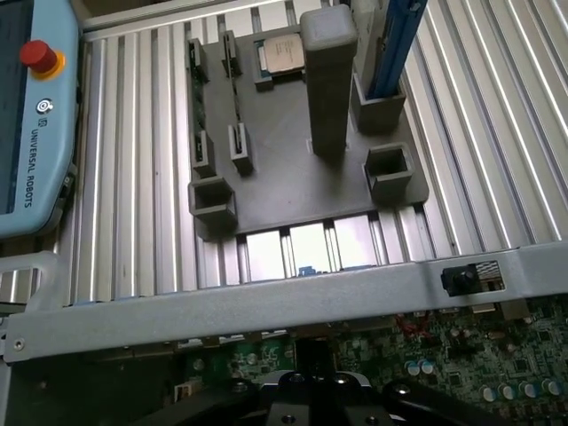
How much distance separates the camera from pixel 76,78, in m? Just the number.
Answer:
0.356
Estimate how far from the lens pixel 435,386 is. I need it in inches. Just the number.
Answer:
9.5
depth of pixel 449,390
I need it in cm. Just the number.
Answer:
23.9
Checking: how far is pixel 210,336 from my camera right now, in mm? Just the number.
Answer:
123
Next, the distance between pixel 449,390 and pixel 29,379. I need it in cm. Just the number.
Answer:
24.5
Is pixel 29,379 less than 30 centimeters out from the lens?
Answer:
Yep
